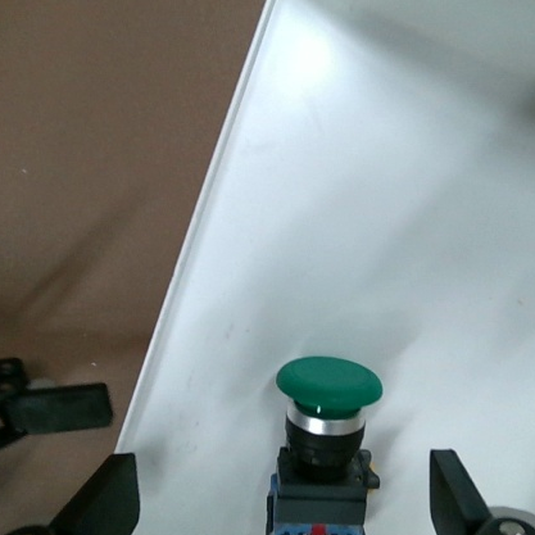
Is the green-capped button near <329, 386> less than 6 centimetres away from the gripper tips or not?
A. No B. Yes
B

